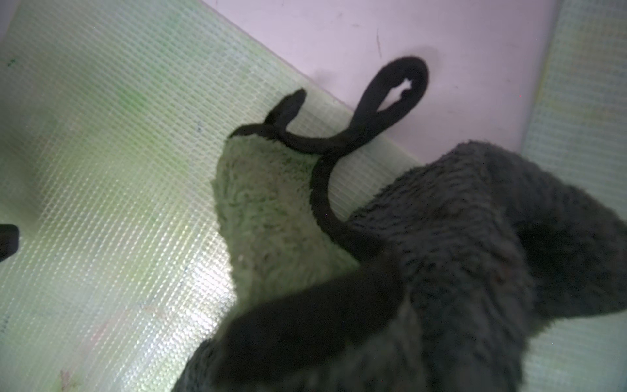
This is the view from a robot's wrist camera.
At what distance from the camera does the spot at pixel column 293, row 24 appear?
3.8in

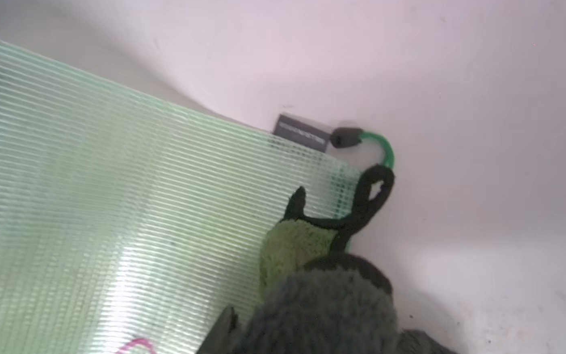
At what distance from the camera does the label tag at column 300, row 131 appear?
6.7in

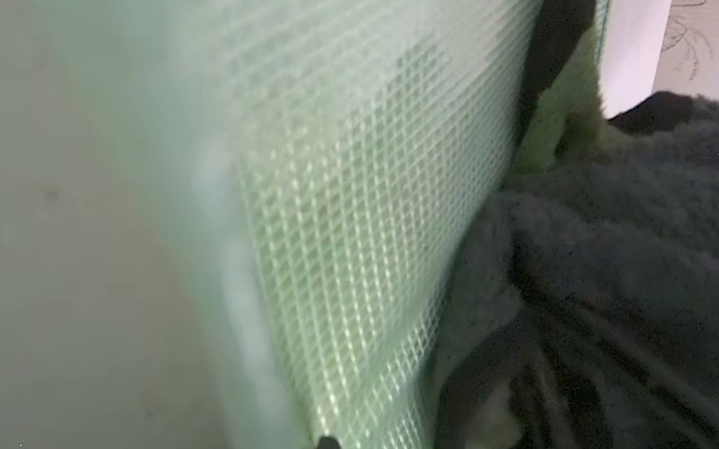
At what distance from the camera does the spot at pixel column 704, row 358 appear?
5.4in

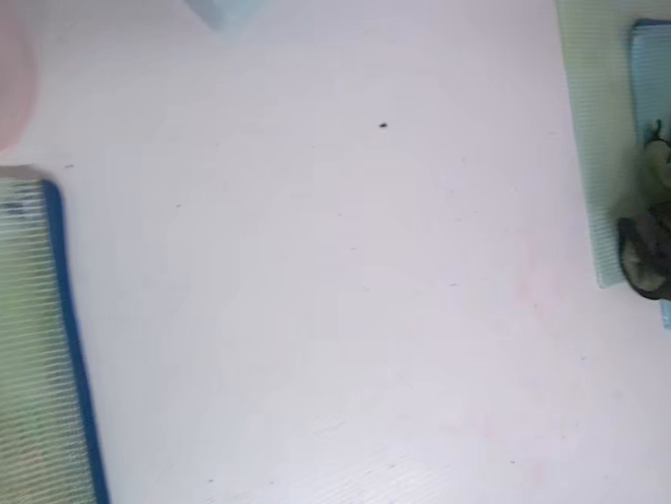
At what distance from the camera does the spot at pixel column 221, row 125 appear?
10.9in

